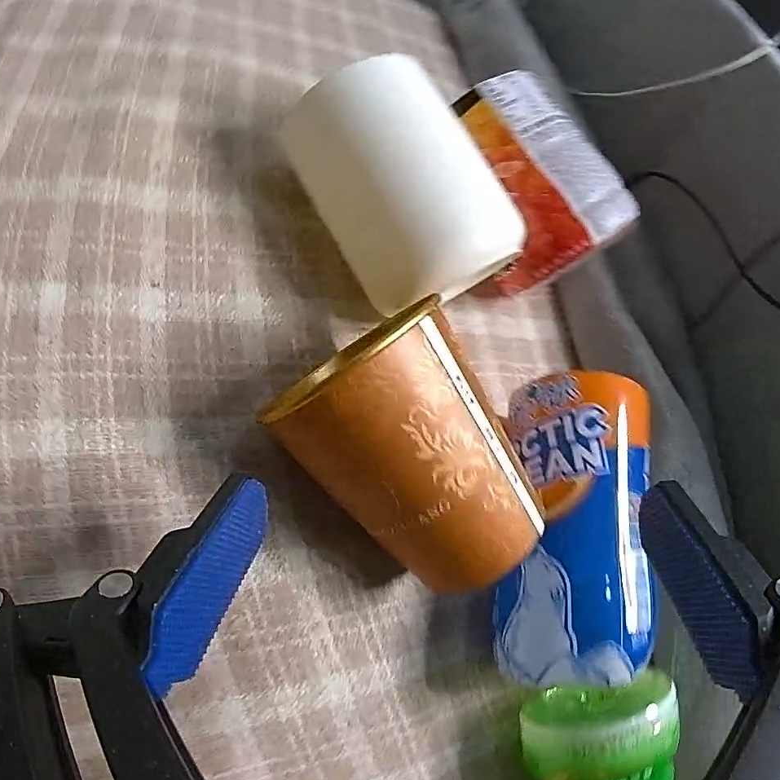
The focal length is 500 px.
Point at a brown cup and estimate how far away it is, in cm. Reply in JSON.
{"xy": [393, 424], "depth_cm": 12.9}
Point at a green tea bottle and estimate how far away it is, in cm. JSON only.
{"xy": [597, 748], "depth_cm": 12.7}
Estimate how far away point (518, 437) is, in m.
0.200
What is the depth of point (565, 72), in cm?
35.0
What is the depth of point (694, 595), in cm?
7.6
